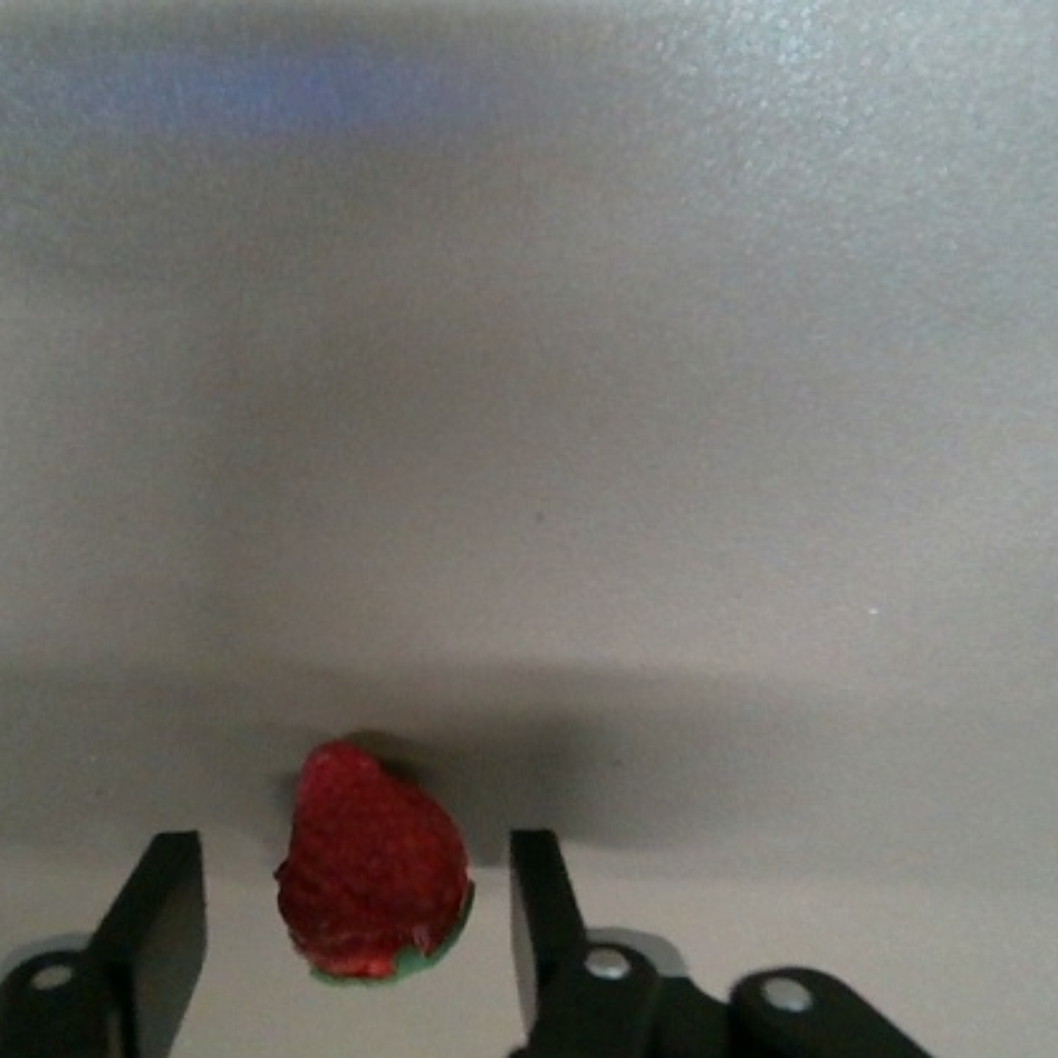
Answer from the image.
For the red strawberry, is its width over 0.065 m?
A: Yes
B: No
B: No
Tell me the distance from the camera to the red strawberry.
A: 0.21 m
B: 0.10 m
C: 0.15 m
C: 0.15 m
